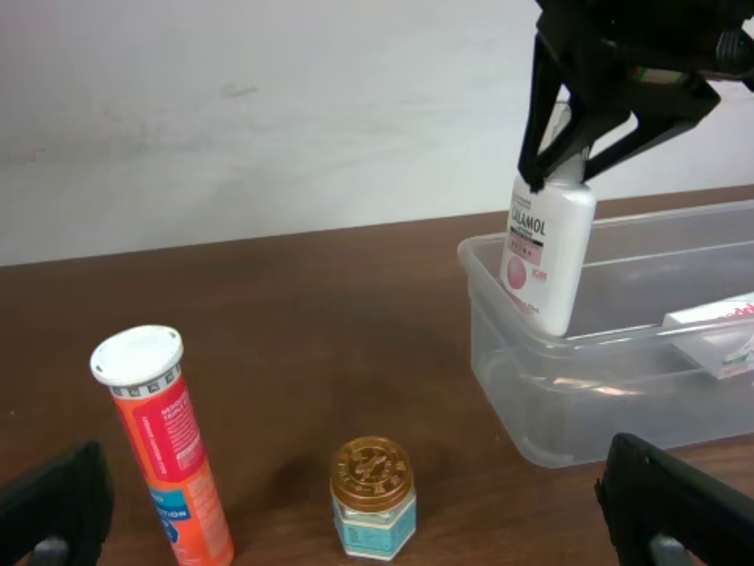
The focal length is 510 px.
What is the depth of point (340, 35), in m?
0.530
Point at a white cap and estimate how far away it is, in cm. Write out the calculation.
Position in the image: (137, 354)
Edge pixels: (92, 370), (181, 341)
Size in pixels = √((181 - 92)² + (370 - 341)²) = 94 px
Actual size ≈ 3.4 cm
Depth = focal length × actual size / size in pixels = 510 × 3.4 / 94 = 18.4 cm
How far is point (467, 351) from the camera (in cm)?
40.5
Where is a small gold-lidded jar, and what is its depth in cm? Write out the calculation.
Position in the image: (371, 466)
Edge pixels: (334, 503), (414, 493)
Size in pixels = √((414 - 334)² + (503 - 493)²) = 81 px
Actual size ≈ 3.8 cm
Depth = focal length × actual size / size in pixels = 510 × 3.8 / 81 = 23.9 cm
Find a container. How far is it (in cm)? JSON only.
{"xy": [602, 382], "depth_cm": 26.0}
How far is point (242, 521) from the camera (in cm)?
28.2
